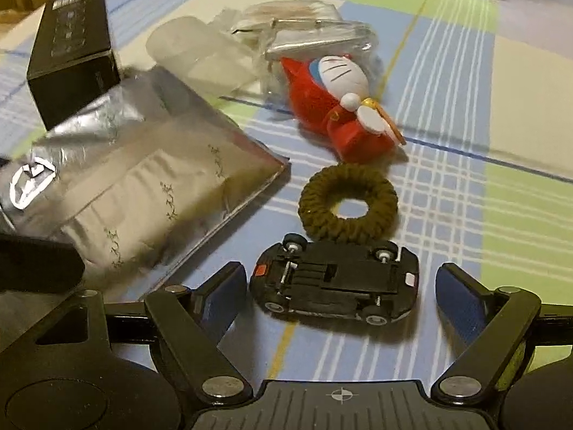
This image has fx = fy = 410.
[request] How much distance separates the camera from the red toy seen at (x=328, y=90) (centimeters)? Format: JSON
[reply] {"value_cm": 21}
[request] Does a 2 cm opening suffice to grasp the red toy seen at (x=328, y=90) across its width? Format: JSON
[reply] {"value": false}
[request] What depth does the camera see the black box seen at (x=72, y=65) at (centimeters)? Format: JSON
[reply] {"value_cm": 14}
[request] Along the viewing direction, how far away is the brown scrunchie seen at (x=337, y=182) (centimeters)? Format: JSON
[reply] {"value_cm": 20}
